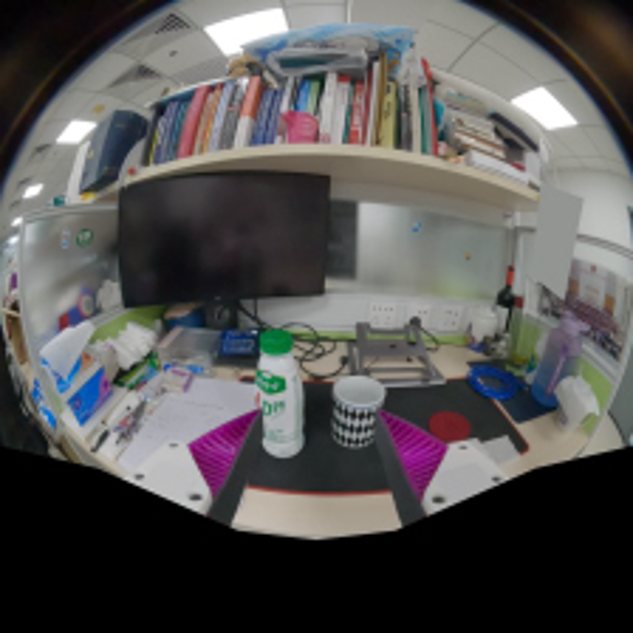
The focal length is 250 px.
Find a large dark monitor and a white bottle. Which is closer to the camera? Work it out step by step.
Large dark monitor: at (224, 241), depth: about 54.5 cm
White bottle: at (281, 399), depth: about 28.5 cm
Depths: 28.5 < 54.5
Answer: white bottle
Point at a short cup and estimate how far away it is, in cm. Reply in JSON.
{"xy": [357, 413], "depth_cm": 32.9}
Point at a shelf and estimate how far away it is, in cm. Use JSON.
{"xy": [312, 165], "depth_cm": 48.1}
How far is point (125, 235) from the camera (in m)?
0.448
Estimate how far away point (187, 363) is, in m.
0.504
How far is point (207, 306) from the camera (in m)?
0.678
